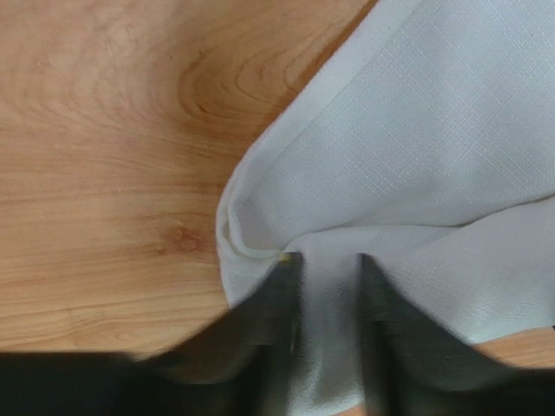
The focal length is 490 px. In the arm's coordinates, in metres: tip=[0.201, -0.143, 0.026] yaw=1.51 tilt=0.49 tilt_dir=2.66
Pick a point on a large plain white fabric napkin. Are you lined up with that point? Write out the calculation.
Large plain white fabric napkin: pixel (553, 99)
Spot straight below the gripper: (328, 267)
Offset right in the picture ≈ 0.077 m
Offset up in the picture ≈ 0.046 m
Picture right, in the arm's axes = (cos(yaw), sin(yaw)) = (cos(1.51), sin(1.51)) = (0.061, 0.998)
Picture up, in the arm's axes = (-sin(yaw), cos(yaw)) = (-0.998, 0.061)
Move = offset right × picture right + offset up × picture up = 0.077 × (0.061, 0.998) + 0.046 × (-0.998, 0.061) = (-0.041, 0.080) m
Goal = tip + move = (0.201, -0.143) + (-0.041, 0.080) = (0.160, -0.063) m
Distance to move = √((-0.041)² + 0.080²) = 0.090 m
Lined up (within 0.02 m)? 0.090 ≥ 0.02, so no
